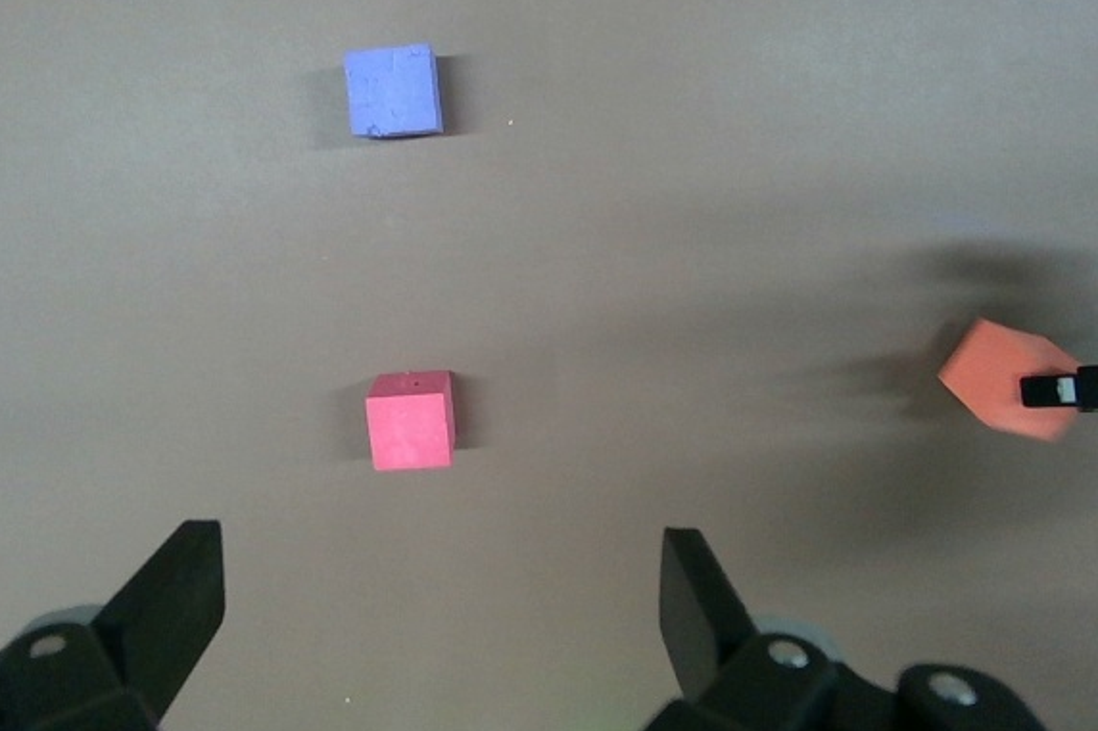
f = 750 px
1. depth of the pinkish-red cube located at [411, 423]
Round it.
56 cm.
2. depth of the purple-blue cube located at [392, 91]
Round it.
52 cm.
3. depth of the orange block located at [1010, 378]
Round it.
55 cm.
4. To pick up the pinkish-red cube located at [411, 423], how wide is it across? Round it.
7 cm.
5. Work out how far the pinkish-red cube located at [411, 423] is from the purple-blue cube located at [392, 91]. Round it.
24 cm.
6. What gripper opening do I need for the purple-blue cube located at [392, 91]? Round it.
7 cm.
